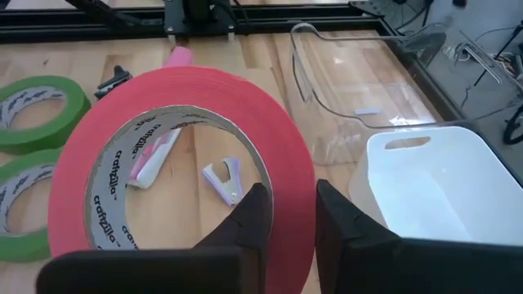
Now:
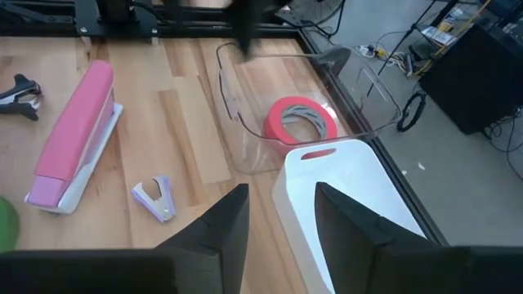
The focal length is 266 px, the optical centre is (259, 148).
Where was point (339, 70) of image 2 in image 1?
[430, 59]
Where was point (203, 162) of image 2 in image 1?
hidden
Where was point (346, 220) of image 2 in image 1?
on the gripper
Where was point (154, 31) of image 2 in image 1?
[231, 27]
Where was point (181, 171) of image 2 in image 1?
[251, 156]
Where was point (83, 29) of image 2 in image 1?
[170, 28]
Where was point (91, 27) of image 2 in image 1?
[176, 26]
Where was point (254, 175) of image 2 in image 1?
[328, 166]
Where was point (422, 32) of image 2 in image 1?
out of view
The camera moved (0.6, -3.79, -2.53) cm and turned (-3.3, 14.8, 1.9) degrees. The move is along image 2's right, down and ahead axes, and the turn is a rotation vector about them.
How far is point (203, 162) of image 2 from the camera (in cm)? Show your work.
In image 1: hidden, so can't triangulate
Estimated depth ≈ 37.6 cm
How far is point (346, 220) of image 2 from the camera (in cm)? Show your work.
In image 1: it moves with the camera, so can't triangulate
Estimated depth ≈ 7.6 cm
